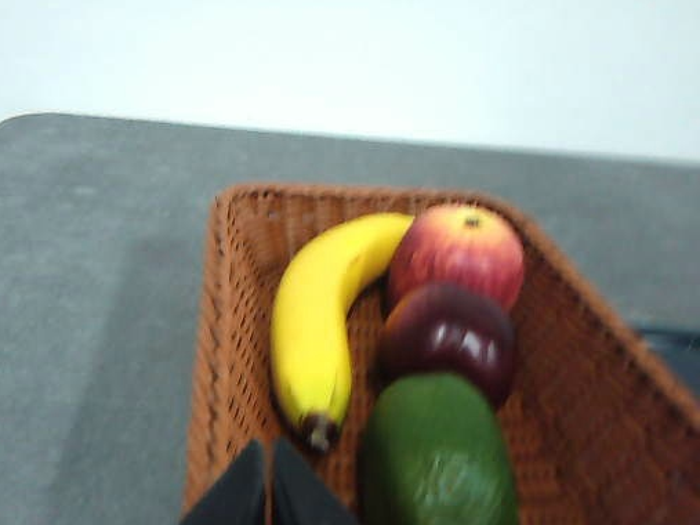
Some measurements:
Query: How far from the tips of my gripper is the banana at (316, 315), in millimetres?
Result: Around 176 millimetres.
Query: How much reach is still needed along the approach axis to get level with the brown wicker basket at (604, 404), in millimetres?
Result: Around 134 millimetres.
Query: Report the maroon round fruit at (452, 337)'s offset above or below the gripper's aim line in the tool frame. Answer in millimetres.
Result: 37 millimetres down.
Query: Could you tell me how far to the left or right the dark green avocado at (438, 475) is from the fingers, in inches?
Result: 2.2 inches right.
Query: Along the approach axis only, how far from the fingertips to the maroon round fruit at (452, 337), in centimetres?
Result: Around 14.5 centimetres.
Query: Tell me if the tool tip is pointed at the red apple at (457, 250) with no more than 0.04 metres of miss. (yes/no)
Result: No.
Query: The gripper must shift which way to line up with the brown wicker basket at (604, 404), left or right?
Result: Right.
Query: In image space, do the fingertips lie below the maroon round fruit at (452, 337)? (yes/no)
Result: Yes.
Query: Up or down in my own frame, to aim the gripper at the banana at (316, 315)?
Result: Down.
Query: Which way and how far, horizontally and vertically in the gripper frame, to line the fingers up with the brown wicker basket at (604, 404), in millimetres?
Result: 143 millimetres right / 63 millimetres down.
